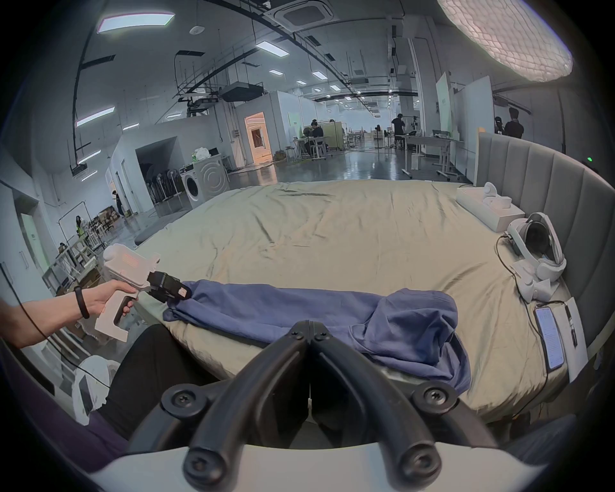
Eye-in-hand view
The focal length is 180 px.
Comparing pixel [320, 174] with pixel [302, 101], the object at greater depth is pixel [302, 101].
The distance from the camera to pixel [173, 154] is 17.3 feet.
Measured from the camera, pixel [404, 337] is 0.8 feet away.
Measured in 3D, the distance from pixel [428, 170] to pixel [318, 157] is 11.5 feet.
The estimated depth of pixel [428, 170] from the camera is 9.8 feet.
